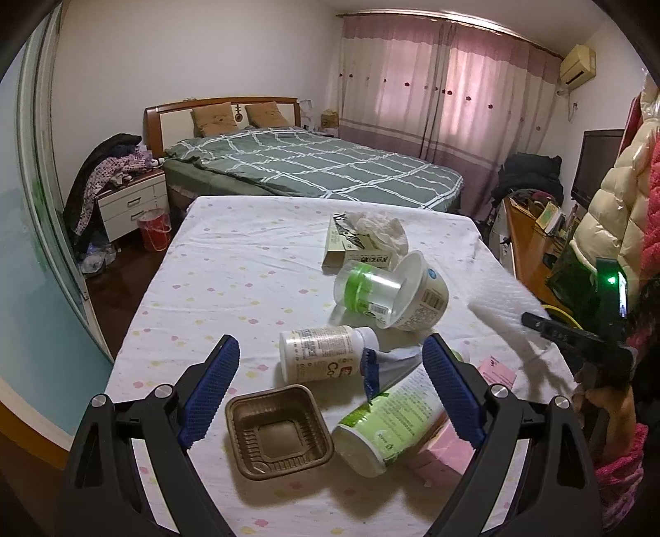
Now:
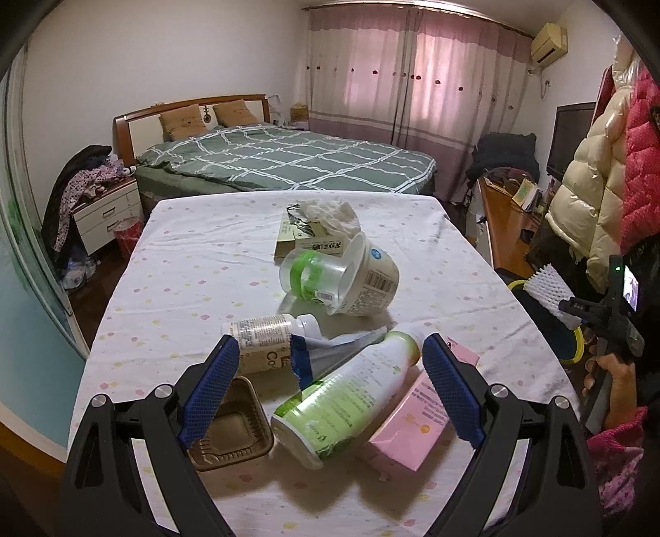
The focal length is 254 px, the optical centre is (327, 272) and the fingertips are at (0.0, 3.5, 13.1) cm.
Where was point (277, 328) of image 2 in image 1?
[340, 339]
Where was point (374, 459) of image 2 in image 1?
[425, 467]
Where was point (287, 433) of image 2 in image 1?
[352, 442]
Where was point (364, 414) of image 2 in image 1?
[423, 424]
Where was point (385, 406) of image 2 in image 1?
[439, 417]
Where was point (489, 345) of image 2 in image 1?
[519, 365]
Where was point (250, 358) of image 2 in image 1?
[311, 368]
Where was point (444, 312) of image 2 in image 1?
[480, 332]
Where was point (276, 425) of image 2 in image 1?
[341, 434]
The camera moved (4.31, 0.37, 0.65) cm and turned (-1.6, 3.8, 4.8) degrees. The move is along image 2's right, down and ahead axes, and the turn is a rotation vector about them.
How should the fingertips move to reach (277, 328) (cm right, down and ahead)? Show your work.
Same point in image 1: (340, 339)
Lens distortion: small
Corrected for the turn = (340, 339) rotated by (1.6, -3.8, -4.8) degrees = (328, 331)
Shift in x = 328 - 277 = 51 px
Pixels from centre = 328 - 327 = 1 px
Depth = (focal length × move right - pixels from centre × move ahead) / shift = (254 × 4.31 - 1 × 0.65) / 51 = (1094.74 - 0.65) / 51 = 1094.09 / 51 = 21.5 cm
Right of the camera ≈ -4.3 cm
Down from the camera ≈ 4.9 cm
Offset = (right, down, depth) - fingertips = (-4.3, 4.9, 21.5) - (0.0, 3.5, 13.1) = (-4.3, 1.4, 8.4) cm
Would the fingertips close on that exact spot? no
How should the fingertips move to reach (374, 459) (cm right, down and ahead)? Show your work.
Same point in image 1: (425, 467)
Lens distortion: too large to triangulate
Depth ≈ 14.4 cm
Right of the camera ≈ 3.3 cm
Down from the camera ≈ 13.5 cm
Offset = (right, down, depth) - fingertips = (3.3, 13.5, 14.4) - (0.0, 3.5, 13.1) = (3.3, 10.0, 1.3) cm
Would the fingertips close on that exact spot? no
